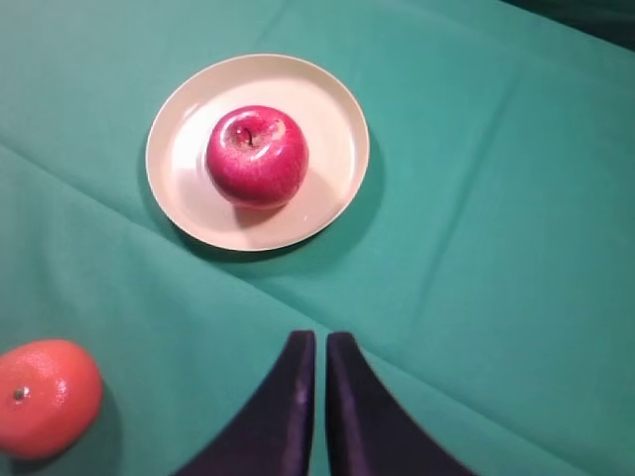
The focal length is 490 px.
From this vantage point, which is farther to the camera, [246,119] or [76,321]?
[76,321]

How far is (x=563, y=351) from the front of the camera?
14.44 inches

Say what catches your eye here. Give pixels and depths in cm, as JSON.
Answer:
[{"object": "yellow plate", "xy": [332, 114], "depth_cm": 43.2}, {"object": "apple", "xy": [257, 157], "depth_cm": 34.6}]

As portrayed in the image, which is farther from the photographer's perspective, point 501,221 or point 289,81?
point 289,81

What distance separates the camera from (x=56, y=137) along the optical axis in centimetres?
44.7

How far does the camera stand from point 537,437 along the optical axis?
0.347 meters

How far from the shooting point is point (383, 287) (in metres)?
0.385

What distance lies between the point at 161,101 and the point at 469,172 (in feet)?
0.918

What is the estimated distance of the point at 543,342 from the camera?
14.53 inches

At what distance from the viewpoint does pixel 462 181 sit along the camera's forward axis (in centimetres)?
41.5

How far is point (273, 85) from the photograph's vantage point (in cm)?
44.6

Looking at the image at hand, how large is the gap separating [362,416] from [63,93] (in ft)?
1.566

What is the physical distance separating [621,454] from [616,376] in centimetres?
5.2

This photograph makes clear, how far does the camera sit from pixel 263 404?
3.39 inches

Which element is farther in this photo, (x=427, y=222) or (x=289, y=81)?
(x=289, y=81)

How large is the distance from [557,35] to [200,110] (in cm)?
33.2

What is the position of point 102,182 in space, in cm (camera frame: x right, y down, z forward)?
(-18.4, -4.2, 42.8)

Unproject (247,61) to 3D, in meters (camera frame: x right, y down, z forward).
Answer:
(-0.062, -0.150, 0.440)
